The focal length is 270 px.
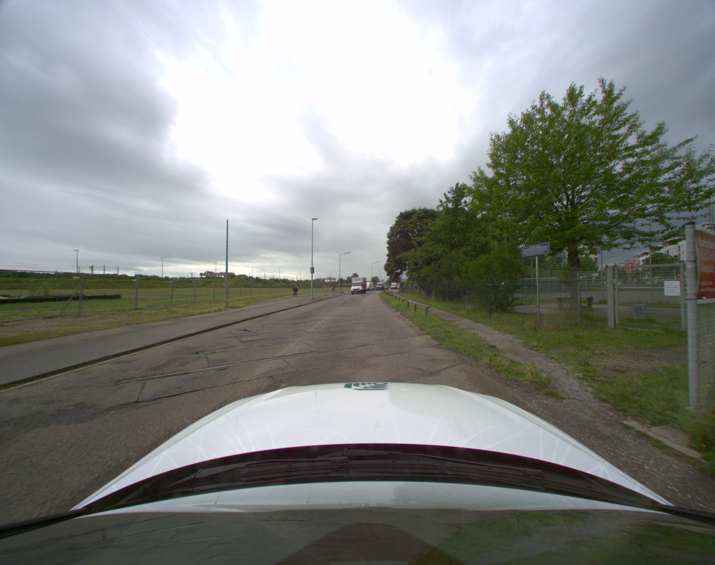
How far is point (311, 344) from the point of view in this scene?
6.95 m

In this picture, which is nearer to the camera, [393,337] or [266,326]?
[393,337]

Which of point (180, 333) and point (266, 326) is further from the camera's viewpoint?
point (266, 326)

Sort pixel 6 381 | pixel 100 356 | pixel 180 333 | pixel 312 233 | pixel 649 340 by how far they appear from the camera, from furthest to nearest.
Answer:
pixel 312 233 > pixel 180 333 > pixel 649 340 > pixel 100 356 > pixel 6 381

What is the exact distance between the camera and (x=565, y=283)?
9.23 metres

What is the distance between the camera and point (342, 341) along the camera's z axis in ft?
23.5

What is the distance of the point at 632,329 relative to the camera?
337 inches

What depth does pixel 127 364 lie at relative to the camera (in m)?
5.27

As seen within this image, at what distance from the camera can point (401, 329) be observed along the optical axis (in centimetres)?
885

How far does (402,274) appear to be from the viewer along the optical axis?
45821mm

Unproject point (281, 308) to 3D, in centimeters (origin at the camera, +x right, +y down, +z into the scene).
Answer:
(-515, 176, 1707)

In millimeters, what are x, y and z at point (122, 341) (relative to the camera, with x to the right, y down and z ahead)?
(-6388, 1583, 7126)

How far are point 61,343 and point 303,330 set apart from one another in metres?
6.18

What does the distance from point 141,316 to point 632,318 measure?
21.7m

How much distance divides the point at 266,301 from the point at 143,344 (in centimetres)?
1798

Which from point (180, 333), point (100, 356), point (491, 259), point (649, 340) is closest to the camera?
point (100, 356)

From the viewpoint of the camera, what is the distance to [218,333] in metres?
8.72

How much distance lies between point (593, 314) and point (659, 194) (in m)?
4.87

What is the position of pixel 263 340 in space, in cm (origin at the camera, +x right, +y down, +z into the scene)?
(-283, 166, 762)

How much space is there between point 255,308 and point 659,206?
61.4 ft

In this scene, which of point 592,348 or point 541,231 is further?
point 541,231

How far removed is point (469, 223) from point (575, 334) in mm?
21135

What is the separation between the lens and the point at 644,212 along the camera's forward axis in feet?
33.2
